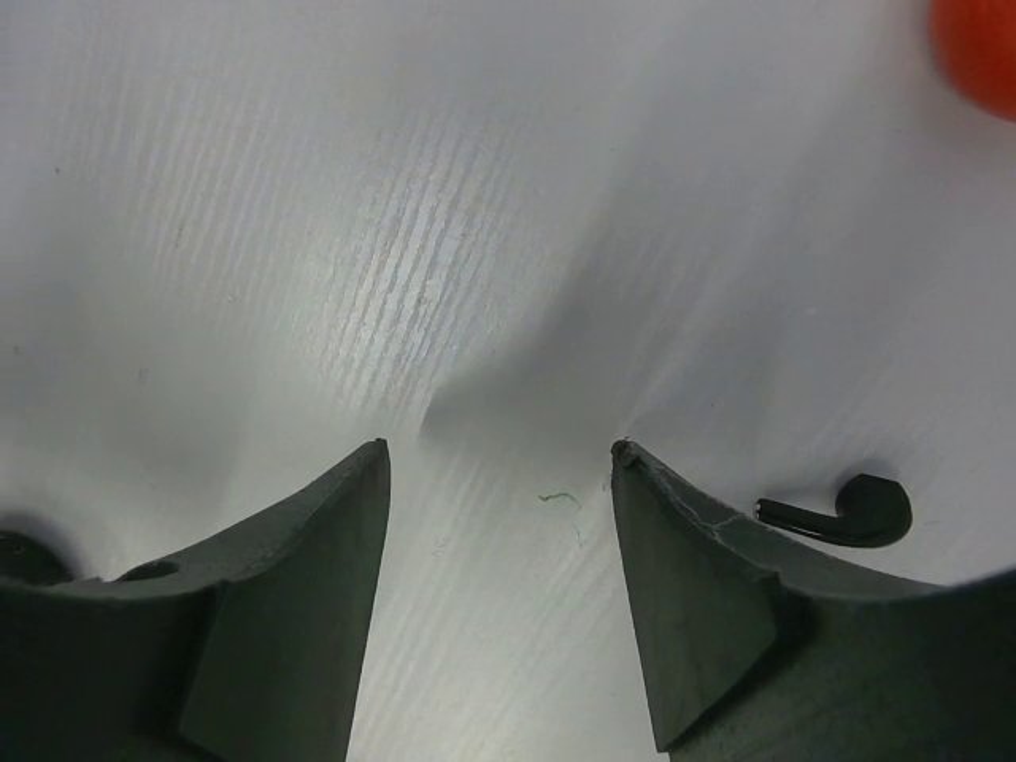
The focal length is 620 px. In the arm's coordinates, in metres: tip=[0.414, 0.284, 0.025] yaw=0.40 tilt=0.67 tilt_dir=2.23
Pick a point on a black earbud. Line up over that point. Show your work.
Black earbud: pixel (873, 516)
Spot straight below the gripper: (509, 437)
Offset right in the image ≈ 0.086 m
Offset up in the image ≈ -0.010 m
Image right, in the arm's axes = (cos(yaw), sin(yaw)) = (cos(0.40), sin(0.40)) = (0.921, 0.389)
Image up, in the arm's axes = (-sin(yaw), cos(yaw)) = (-0.389, 0.921)
Move = offset right * image right + offset up * image up = 0.086 * (0.921, 0.389) + (-0.010) * (-0.389, 0.921) = (0.083, 0.024) m
Target = tip + move = (0.414, 0.284) + (0.083, 0.024) = (0.497, 0.308) m
Distance to move = sqrt(0.083^2 + 0.024^2) = 0.086 m
Lined up before the move (within 0.02 m)? 0.086 >= 0.02, so no
